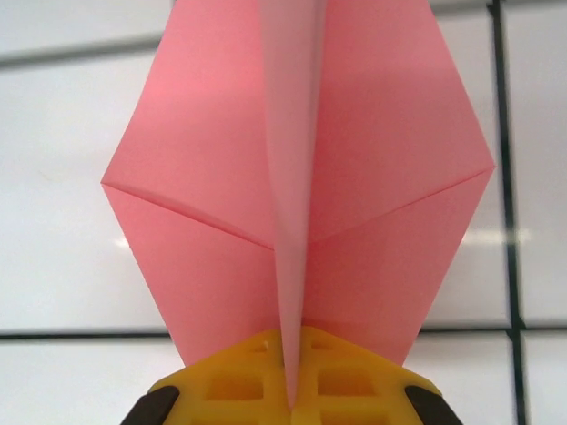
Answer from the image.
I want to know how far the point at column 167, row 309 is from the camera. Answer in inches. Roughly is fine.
Around 4 in.

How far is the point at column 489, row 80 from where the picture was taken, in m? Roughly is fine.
Around 0.11 m.

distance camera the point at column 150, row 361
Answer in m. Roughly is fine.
Around 0.12 m.

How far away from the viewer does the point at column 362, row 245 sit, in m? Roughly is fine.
Around 0.08 m.

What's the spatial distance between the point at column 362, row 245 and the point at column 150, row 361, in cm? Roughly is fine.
Around 9 cm.

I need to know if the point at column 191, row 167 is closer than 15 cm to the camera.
Yes.

